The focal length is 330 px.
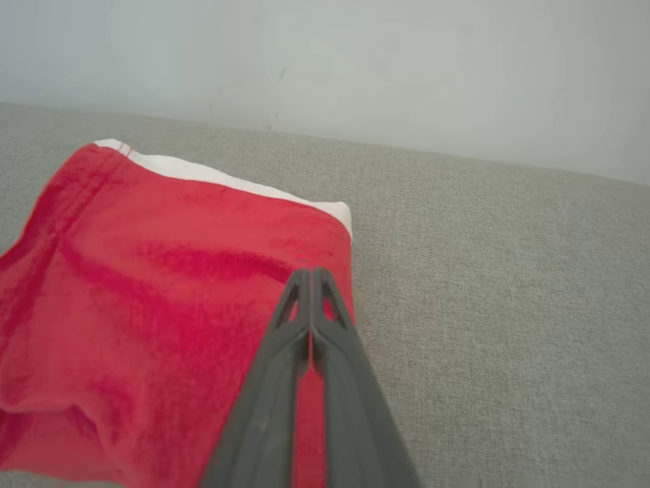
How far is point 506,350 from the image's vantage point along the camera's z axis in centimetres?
18.2

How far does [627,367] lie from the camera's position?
0.179m

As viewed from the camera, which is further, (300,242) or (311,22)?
(311,22)

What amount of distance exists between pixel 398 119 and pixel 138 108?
15.96 inches

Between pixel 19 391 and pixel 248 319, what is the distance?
9.2 cm

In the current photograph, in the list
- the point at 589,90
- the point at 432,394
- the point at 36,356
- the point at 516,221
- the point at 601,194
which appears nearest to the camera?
the point at 36,356

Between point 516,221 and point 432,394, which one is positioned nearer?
point 432,394

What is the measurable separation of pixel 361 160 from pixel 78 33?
1.525ft

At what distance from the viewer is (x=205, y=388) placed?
5.03 inches

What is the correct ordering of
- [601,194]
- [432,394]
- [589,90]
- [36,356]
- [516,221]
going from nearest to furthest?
[36,356] < [432,394] < [516,221] < [601,194] < [589,90]

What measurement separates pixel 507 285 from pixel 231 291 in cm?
17.3

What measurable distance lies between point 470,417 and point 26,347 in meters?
0.205

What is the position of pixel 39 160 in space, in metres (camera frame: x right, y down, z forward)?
(-0.248, -0.073, 0.282)

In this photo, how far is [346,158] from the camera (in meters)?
0.309

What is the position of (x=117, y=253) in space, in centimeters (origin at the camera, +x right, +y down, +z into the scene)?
(-9.8, 0.4, 15.4)

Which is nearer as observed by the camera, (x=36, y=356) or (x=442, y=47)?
(x=36, y=356)

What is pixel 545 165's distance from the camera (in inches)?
18.85

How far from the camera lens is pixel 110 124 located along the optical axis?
333 millimetres

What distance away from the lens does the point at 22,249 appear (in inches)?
5.86

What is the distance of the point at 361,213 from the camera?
9.87 inches

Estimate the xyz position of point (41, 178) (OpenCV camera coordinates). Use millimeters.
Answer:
(-231, -54, 264)

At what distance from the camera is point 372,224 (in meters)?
0.243
